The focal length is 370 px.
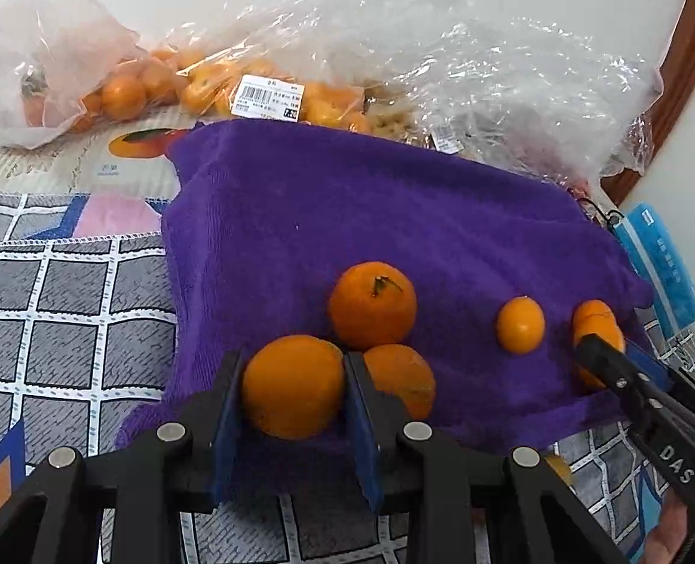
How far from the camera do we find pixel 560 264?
0.283 m

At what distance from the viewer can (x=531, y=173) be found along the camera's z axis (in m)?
0.340

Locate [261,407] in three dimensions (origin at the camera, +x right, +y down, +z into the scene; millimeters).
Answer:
(-24, 37, 101)

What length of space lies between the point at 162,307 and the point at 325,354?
0.095m

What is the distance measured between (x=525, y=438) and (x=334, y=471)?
0.312ft

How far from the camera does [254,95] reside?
0.259 m

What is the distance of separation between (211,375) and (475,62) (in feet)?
1.057

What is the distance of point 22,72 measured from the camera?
5.09 inches

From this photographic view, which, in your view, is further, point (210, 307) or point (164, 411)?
point (210, 307)

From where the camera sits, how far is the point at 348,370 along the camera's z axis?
0.108 metres

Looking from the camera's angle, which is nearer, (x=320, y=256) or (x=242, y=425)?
(x=242, y=425)

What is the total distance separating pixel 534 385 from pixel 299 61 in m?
0.297

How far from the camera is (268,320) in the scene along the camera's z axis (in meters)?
0.154

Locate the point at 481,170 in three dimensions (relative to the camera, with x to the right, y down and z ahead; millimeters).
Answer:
(117, -92, 288)

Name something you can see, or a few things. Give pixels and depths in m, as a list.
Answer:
- purple towel (358, 213): 0.244 m

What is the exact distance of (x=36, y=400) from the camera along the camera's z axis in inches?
4.49

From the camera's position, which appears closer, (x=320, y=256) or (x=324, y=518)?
(x=324, y=518)

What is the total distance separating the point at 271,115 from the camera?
0.261m
